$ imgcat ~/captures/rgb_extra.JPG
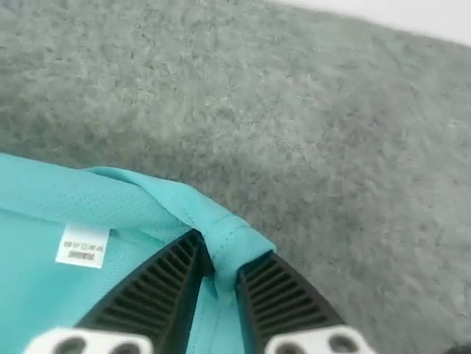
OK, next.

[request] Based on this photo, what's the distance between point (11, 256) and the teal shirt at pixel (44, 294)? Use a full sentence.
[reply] The 3D distance between point (11, 256) and the teal shirt at pixel (44, 294) comes to 2.2 centimeters.
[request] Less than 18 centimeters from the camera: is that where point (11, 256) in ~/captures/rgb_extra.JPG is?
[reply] yes
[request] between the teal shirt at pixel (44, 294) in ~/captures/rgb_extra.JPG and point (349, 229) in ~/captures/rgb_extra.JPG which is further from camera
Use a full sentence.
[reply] Of the two, the teal shirt at pixel (44, 294) in ~/captures/rgb_extra.JPG and point (349, 229) in ~/captures/rgb_extra.JPG, the farther is point (349, 229) in ~/captures/rgb_extra.JPG.
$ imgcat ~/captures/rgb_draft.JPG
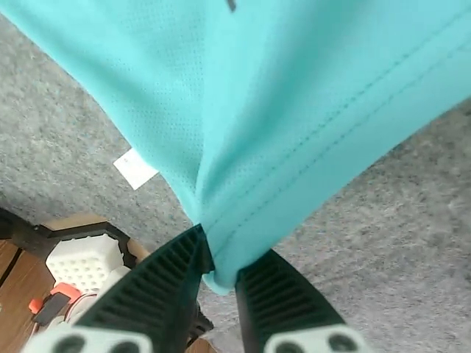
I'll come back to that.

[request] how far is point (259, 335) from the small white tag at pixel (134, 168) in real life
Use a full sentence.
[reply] The small white tag at pixel (134, 168) and point (259, 335) sit about 11.1 centimeters from each other.
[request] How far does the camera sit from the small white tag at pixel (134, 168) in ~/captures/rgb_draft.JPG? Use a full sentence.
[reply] As far as I can tell, the small white tag at pixel (134, 168) in ~/captures/rgb_draft.JPG is 16.6 centimeters from the camera.
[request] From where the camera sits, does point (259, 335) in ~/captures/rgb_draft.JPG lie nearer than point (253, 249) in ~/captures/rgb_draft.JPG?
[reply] yes
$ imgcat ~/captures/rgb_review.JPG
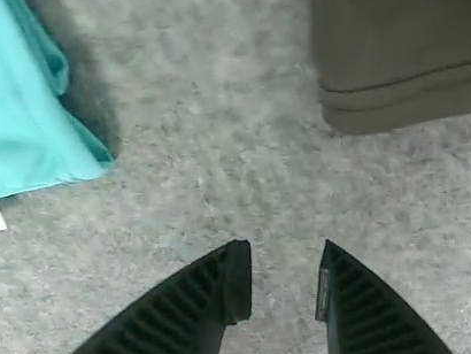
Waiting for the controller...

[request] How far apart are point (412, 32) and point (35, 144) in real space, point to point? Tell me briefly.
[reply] From point (412, 32) to point (35, 144) it is 13.3 centimeters.
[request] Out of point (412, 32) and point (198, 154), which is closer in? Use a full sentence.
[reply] In this photo, of point (412, 32) and point (198, 154), the one closer to the camera is point (412, 32).
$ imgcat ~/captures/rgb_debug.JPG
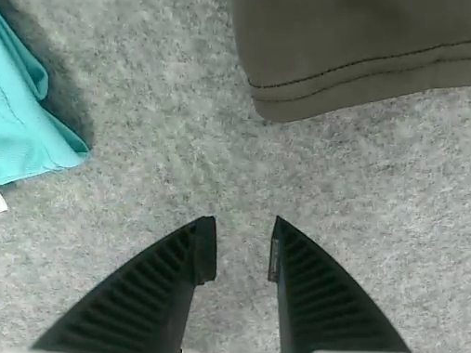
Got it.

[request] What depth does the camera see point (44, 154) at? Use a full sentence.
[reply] Relative to the camera, point (44, 154) sits at a depth of 18.6 centimeters.
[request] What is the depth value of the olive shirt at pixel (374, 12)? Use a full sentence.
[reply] As far as I can tell, the olive shirt at pixel (374, 12) is 13.7 centimeters from the camera.
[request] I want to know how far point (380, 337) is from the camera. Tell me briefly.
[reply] Measured from the camera, point (380, 337) is 8.5 centimeters away.
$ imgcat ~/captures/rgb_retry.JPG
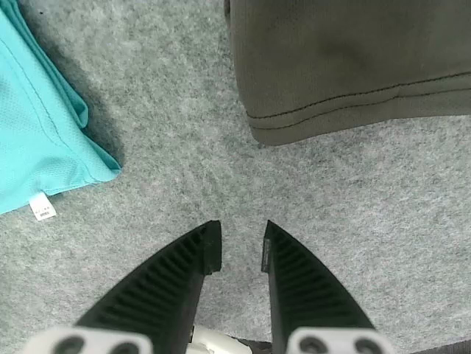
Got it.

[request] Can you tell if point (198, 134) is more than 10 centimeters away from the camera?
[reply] yes
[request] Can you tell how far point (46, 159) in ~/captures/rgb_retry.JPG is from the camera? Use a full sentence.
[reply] The distance between the lens and point (46, 159) in ~/captures/rgb_retry.JPG is 18.9 centimeters.
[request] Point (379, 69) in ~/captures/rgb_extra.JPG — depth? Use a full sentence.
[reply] The z-distance from the camera to point (379, 69) in ~/captures/rgb_extra.JPG is 23.9 centimeters.
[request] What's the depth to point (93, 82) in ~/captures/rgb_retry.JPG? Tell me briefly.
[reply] The depth of point (93, 82) in ~/captures/rgb_retry.JPG is 17.0 centimeters.
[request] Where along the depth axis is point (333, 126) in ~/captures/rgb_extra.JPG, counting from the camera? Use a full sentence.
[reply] The z-distance from the camera to point (333, 126) in ~/captures/rgb_extra.JPG is 21.9 centimeters.
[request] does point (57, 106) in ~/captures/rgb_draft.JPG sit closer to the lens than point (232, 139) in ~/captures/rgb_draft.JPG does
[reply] no
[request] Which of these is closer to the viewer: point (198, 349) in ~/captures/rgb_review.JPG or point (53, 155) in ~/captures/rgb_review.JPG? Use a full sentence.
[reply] Of point (198, 349) in ~/captures/rgb_review.JPG and point (53, 155) in ~/captures/rgb_review.JPG, the one in front from the camera's view is point (198, 349) in ~/captures/rgb_review.JPG.
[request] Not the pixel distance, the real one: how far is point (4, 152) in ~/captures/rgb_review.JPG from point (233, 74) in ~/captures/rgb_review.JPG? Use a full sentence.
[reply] Point (233, 74) in ~/captures/rgb_review.JPG lies at a distance from point (4, 152) in ~/captures/rgb_review.JPG of about 8.9 centimeters.
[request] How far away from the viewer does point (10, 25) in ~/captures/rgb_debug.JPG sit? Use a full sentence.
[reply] The camera sees point (10, 25) in ~/captures/rgb_debug.JPG at a depth of 16.7 centimeters.
